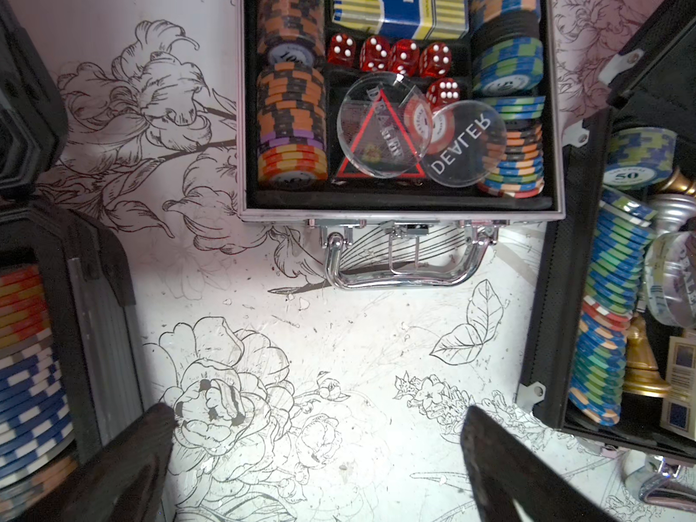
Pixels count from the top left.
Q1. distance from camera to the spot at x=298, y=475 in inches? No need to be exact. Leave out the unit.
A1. 7

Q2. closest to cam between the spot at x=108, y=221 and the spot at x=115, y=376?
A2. spot at x=115, y=376

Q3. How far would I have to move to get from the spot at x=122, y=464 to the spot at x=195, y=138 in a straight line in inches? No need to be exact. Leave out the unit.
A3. 7

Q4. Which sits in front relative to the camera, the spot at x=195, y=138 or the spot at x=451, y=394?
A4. spot at x=195, y=138

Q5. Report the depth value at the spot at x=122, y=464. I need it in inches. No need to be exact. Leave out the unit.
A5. 3

